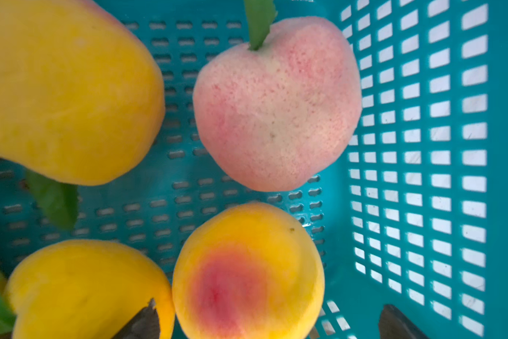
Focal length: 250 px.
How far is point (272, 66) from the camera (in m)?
0.088
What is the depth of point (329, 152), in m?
0.104
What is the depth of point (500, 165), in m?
0.099
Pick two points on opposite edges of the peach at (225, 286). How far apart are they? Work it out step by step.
Actual size ~ 6.7 cm
Opposite edges: (172, 296), (322, 269)
Apparent size = sqrt((322 - 172)**2 + (296 - 269)**2) = 152 px
